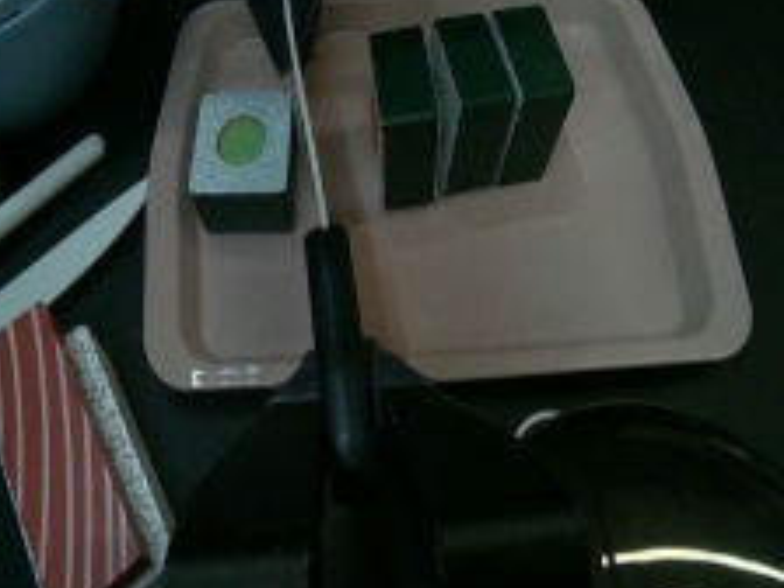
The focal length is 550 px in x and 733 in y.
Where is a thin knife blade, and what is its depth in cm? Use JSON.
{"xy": [64, 264], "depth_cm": 22.0}
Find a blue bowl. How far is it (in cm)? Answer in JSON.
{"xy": [22, 71], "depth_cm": 21.7}
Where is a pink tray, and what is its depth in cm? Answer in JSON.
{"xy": [624, 253], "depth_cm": 21.8}
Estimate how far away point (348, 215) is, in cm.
23.0
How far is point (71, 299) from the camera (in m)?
0.220
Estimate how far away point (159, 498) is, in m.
0.178
